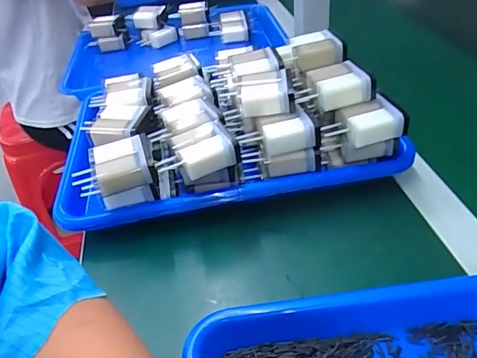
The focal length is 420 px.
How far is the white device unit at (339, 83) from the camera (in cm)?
37.2
